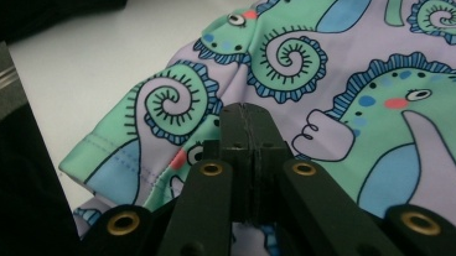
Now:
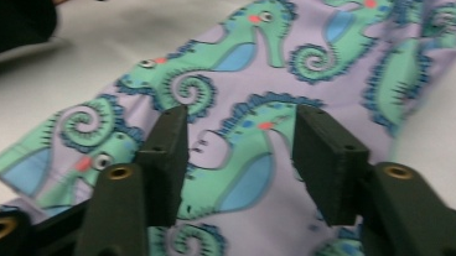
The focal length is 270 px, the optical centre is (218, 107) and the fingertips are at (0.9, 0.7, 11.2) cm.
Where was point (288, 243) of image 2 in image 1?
out of view
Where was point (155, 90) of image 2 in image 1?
[250, 58]
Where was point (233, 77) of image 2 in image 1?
[343, 38]
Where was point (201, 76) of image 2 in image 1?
[304, 37]
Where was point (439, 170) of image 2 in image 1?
out of view
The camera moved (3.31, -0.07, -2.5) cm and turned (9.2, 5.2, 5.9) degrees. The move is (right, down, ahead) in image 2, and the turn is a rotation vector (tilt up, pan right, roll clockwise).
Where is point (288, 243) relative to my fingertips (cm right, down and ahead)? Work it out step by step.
Match in image 1: out of view, so can't triangulate
Estimated depth ≈ 11.2 cm
Right of the camera = (x - centre x) × depth / focal length = (288 - 218) × 11.2 / 270 = 2.9 cm
Down from the camera = (y - centre y) × depth / focal length = (243 - 107) × 11.2 / 270 = 5.6 cm
From the fingertips = (right, down, depth) - fingertips = (2.9, 5.6, 11.2) - (0.9, 0.7, 11.2) = (2.0, 4.9, 0.0) cm
Is that point where the fingertips would close? no
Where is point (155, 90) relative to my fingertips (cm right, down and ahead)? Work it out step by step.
Match in image 1: (250, 58)
Lens distortion: small
Corrected for the turn = (250, 58) rotated by (-9.2, -5.2, -5.9) degrees = (222, 100)
Disparity in x = 222 - 155 = 67 px
Pixels from centre = 222 - 218 = 4 px
Depth = (focal length × move right - pixels from centre × move ahead) / disparity = (270 × 3.31 - 4 × (-2.5)) / 67 = (893.7 - (-10)) / 67 = 903.7 / 67 = 13.5 cm
Right of the camera = (x - centre x) × depth / focal length = (155 - 218) × 13.5 / 270 = -3.1 cm
Down from the camera = (y - centre y) × depth / focal length = (90 - 107) × 13.5 / 270 = -0.8 cm
From the fingertips = (right, down, depth) - fingertips = (-3.1, -0.8, 13.5) - (0.9, 0.7, 11.2) = (-4.0, -1.5, 2.3) cm
Is that point where the fingertips would close? no
